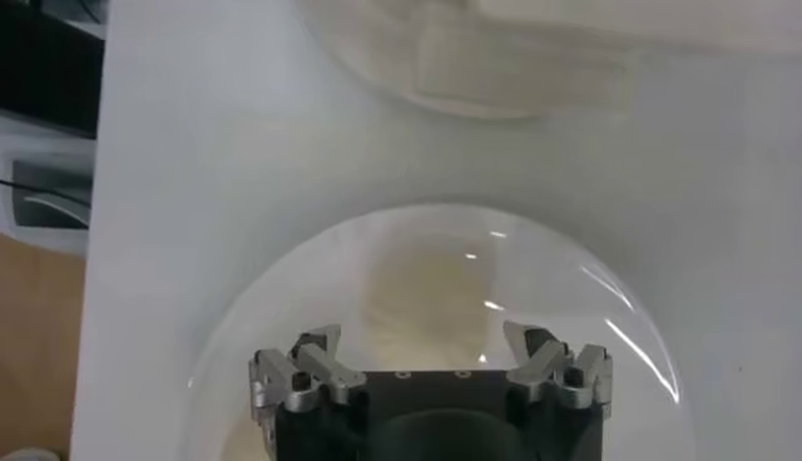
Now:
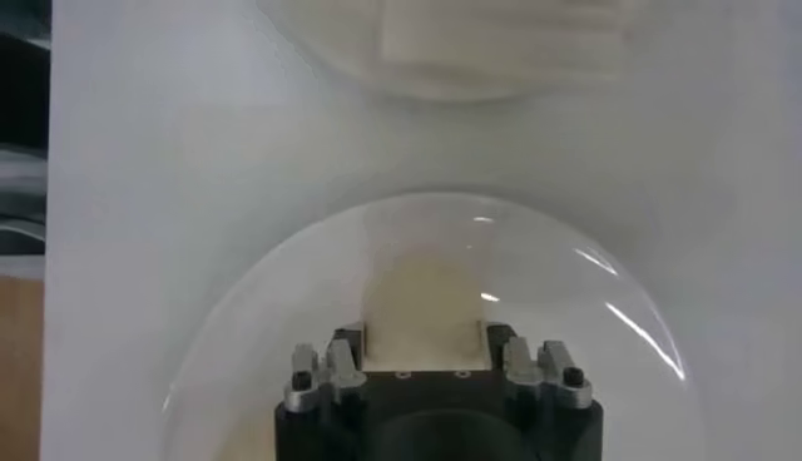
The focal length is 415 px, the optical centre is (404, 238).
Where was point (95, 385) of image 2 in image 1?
[124, 360]
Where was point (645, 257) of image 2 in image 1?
[647, 277]
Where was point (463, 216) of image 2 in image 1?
[473, 227]
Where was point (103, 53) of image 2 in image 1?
[149, 54]
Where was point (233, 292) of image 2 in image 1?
[255, 284]
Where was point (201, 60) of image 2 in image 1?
[238, 65]
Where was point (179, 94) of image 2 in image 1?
[216, 96]
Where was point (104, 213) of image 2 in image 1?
[141, 202]
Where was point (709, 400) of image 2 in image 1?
[700, 419]
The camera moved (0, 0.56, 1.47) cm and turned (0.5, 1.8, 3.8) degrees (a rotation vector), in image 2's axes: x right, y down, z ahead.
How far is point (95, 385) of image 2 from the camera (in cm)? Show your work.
Same point in image 1: (124, 360)
Lens distortion: small
Without the rotation = (124, 360) rotated by (-0.5, -1.8, -3.8) degrees = (113, 386)
Disparity in x = 113 - 95 = 18 px
Pixels from centre = 113 - 404 = -291 px
Depth = (focal length * move right - pixels from centre * move ahead) / disparity = (415 * 0 - (-291) * 1.47) / 18 = (0 - (-427.77)) / 18 = 427.77 / 18 = 23.8 cm
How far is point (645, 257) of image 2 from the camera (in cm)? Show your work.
Same point in image 1: (647, 277)
Lens distortion: small
Without the rotation = (647, 277) rotated by (-0.5, -1.8, -3.8) degrees = (632, 264)
Disparity in x = 632 - 645 = -13 px
Pixels from centre = 632 - 404 = 228 px
Depth = (focal length * move right - pixels from centre * move ahead) / disparity = (415 * 0 - 228 * 1.47) / (-13) = (0 - 335.16) / (-13) = -335.16 / (-13) = 25.8 cm
